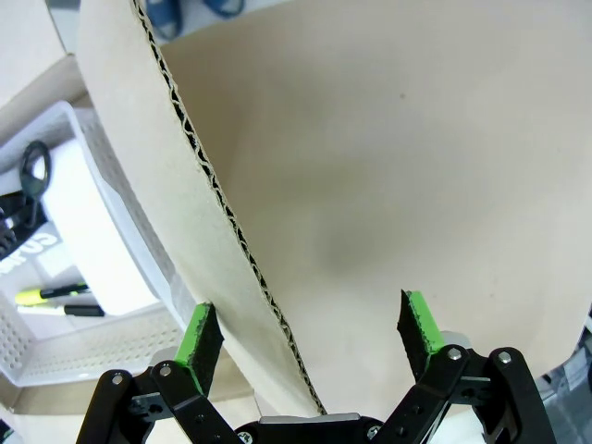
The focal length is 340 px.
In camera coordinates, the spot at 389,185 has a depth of 10.2 inches.
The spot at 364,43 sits 8.6 inches from the camera.
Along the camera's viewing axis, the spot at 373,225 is 10.7 inches out.
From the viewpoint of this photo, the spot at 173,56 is 9.2 inches away.
